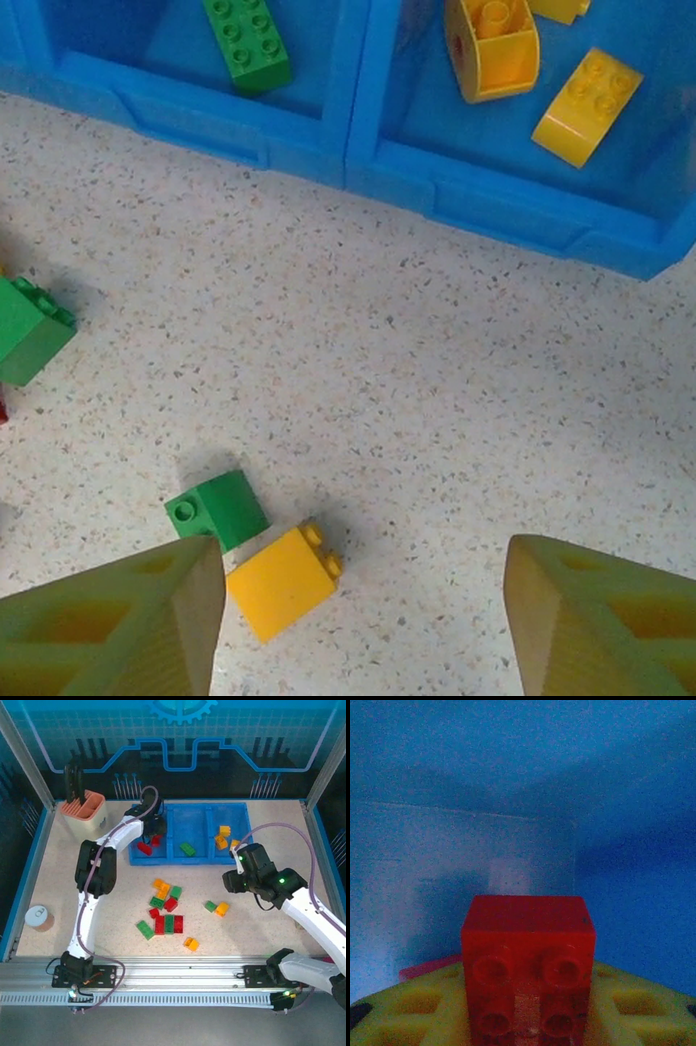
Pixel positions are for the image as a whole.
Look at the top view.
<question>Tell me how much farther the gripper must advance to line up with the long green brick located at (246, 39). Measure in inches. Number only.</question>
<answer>10.7</answer>
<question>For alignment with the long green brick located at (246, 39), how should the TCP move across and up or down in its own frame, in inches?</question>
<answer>left by 2.4, up by 3.5</answer>
